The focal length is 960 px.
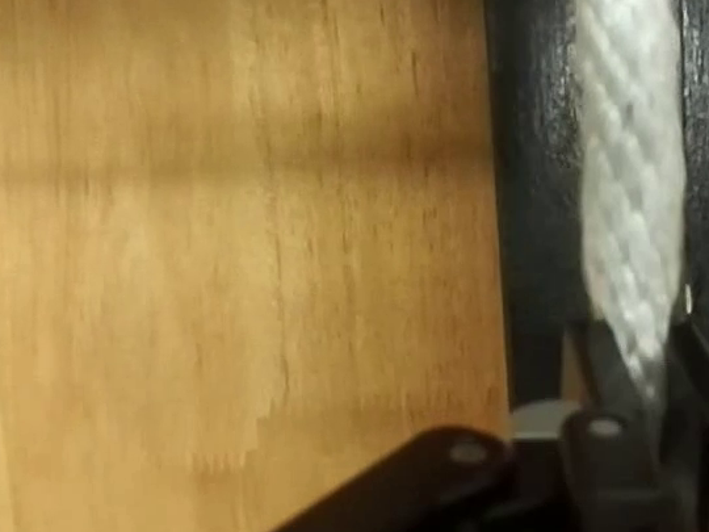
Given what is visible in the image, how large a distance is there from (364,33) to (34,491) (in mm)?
174

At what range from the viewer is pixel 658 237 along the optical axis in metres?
0.149

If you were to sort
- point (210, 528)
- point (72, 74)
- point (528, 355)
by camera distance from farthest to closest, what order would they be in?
point (210, 528) > point (72, 74) > point (528, 355)

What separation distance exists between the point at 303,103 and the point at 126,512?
5.50 inches

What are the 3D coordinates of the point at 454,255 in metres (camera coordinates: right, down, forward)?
(0.031, -0.003, 0.295)

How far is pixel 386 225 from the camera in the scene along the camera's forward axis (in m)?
0.294

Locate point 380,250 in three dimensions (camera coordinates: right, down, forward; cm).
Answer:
(0.8, -0.5, 29.6)

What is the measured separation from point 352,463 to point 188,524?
0.182 ft

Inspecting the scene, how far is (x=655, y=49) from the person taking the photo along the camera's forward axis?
0.148 m

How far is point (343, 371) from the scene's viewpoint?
0.990 feet

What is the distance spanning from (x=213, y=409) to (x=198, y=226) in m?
0.057

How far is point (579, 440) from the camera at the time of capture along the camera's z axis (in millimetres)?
121

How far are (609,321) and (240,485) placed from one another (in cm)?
18.2

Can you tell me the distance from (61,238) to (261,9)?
0.296 ft

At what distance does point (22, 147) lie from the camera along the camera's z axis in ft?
0.968

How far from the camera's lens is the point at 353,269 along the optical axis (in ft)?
0.974

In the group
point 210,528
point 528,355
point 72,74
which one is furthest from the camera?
point 210,528

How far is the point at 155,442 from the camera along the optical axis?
1.009 ft

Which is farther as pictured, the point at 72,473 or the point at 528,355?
the point at 72,473

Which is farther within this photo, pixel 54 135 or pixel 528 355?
pixel 54 135

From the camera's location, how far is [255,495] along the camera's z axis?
0.309 meters

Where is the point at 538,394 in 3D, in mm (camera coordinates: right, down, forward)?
(47, 33, 243)

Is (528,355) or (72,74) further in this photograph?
(72,74)
